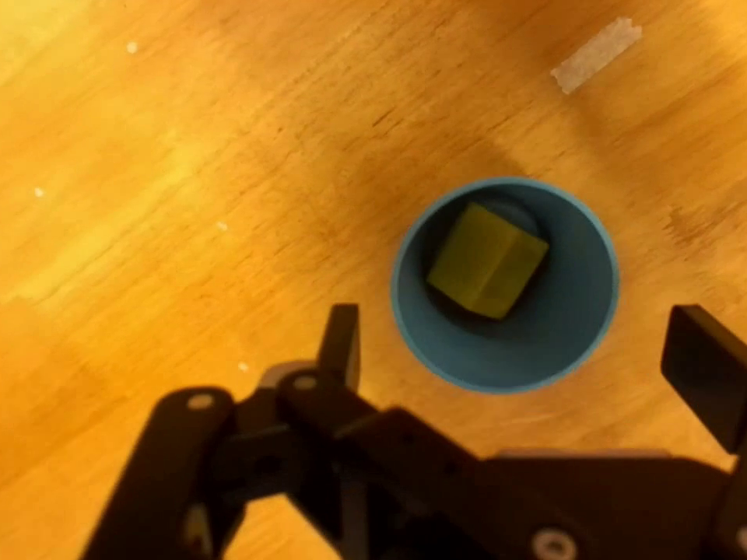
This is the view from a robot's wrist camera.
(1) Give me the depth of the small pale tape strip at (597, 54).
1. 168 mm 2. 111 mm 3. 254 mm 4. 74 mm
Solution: 3. 254 mm
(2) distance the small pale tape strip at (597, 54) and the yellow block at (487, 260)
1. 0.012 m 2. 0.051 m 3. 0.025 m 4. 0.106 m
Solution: 4. 0.106 m
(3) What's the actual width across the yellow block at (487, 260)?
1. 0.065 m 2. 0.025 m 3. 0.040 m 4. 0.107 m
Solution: 3. 0.040 m
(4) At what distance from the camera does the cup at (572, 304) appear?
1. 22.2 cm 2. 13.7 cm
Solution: 1. 22.2 cm
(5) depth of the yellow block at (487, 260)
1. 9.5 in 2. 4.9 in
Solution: 1. 9.5 in
